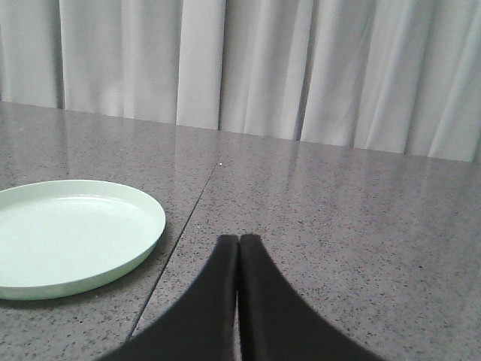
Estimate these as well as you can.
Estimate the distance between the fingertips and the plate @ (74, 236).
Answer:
0.280 m.
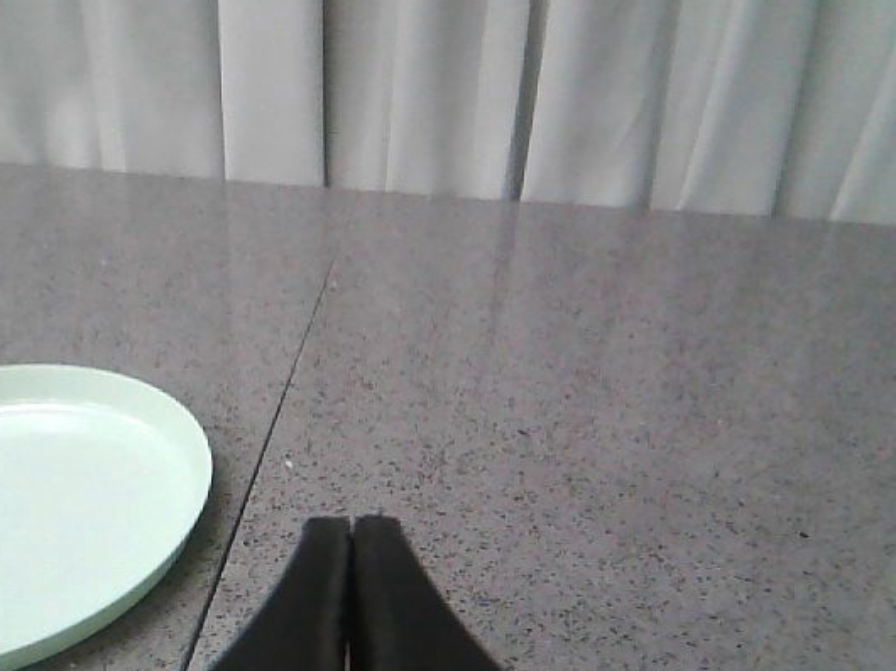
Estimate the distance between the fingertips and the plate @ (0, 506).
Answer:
0.280 m.
